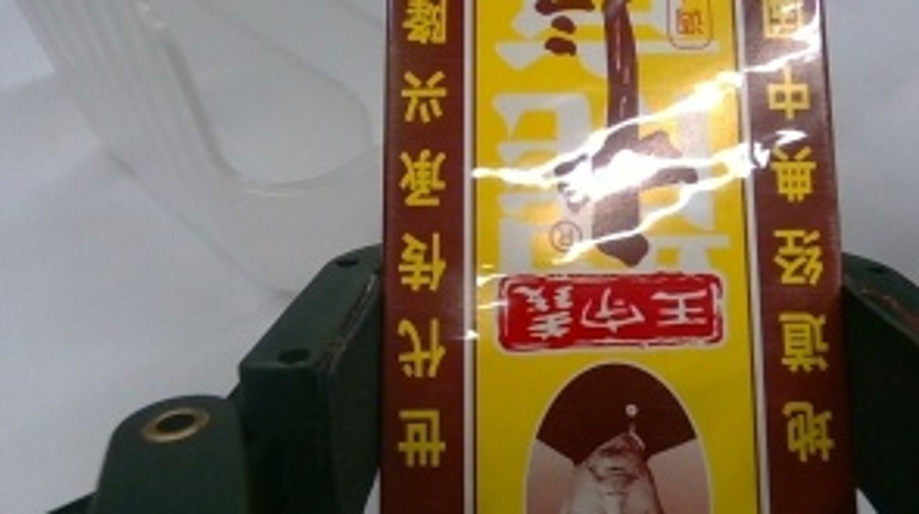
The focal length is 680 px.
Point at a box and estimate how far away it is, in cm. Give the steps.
Position in the image: (615, 456)
Edges: (387, 255), (839, 255)
Apparent size = 839 - 387 = 452 px
True size ≈ 5.4 cm
Distance from the camera = focal length * true size / apparent size = 680 * 5.4 / 452 = 8.1 cm
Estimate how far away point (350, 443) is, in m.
0.071
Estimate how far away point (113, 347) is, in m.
0.187
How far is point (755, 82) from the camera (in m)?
0.082
